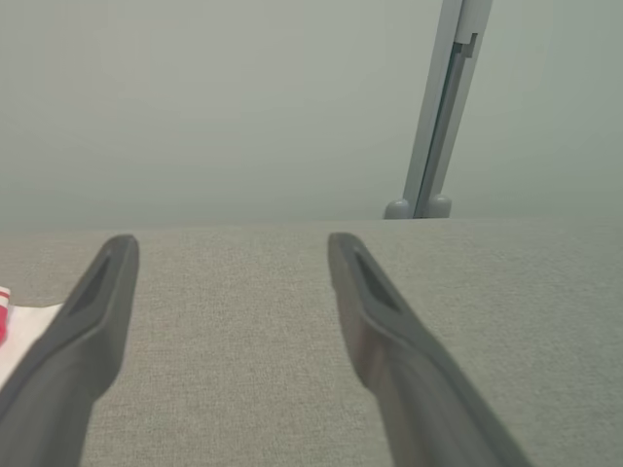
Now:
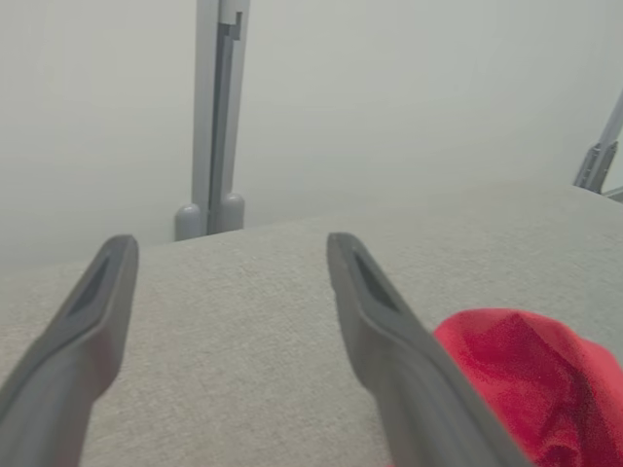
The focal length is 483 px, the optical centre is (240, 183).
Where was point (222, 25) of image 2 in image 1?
[457, 44]
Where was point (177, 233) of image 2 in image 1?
[387, 223]
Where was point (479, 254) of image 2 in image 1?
out of view
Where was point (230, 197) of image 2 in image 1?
[438, 197]
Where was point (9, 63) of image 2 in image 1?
[283, 69]
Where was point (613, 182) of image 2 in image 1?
out of view
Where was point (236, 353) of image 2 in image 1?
[468, 292]
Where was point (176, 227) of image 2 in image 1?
[387, 217]
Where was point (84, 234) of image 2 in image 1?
[311, 210]
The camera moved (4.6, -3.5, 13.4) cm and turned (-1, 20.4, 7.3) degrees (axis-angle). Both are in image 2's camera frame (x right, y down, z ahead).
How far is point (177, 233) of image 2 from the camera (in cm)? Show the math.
Same point in image 1: (387, 223)
Lens distortion: small
With the camera's turn undone = (387, 223) rotated by (1, -20.4, -7.3) degrees = (214, 205)
Disparity in x = 214 - 177 = 37 px
Pixels from centre = 214 - 240 = -26 px
Depth = (focal length × move right - pixels from centre × move ahead) / disparity = (483 × 4.6 - (-26) × 13.4) / 37 = (2221.8 - (-348.4)) / 37 = 2570.2 / 37 = 69.5 cm
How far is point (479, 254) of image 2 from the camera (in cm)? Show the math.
Same point in image 1: out of view, so can't triangulate
Depth ≈ 39.1 cm
